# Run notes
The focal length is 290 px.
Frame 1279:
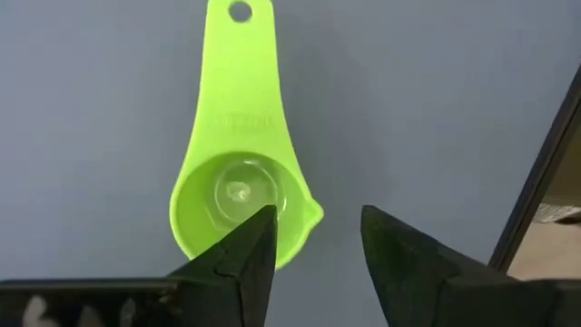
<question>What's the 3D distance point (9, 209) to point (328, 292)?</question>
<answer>194 millimeters</answer>
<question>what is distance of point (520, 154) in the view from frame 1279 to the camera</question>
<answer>198 millimeters</answer>
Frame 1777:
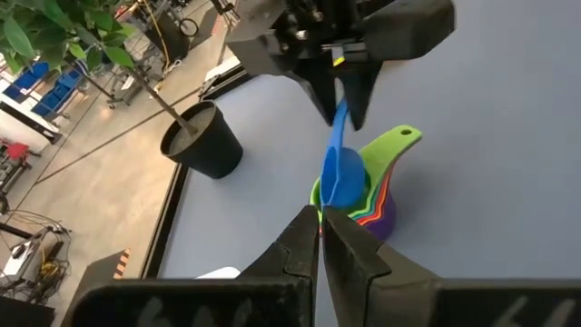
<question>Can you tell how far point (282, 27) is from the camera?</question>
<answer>188 millimeters</answer>
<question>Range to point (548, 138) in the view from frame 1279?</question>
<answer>198 millimeters</answer>
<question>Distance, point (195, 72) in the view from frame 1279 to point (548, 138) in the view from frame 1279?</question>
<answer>232 millimeters</answer>
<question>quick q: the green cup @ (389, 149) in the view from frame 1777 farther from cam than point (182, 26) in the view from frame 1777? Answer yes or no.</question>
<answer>No</answer>
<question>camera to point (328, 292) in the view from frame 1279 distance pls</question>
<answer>200 millimeters</answer>
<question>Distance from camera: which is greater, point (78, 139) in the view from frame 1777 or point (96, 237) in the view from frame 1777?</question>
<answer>Point (78, 139) in the view from frame 1777</answer>
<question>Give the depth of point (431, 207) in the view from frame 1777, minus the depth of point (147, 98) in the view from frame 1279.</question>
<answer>147 millimeters</answer>
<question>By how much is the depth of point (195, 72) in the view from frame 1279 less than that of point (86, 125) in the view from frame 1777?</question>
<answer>5061 millimeters</answer>
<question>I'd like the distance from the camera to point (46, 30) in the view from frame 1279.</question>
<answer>142 millimeters</answer>
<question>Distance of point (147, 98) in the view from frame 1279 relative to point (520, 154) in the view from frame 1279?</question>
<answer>238 millimeters</answer>
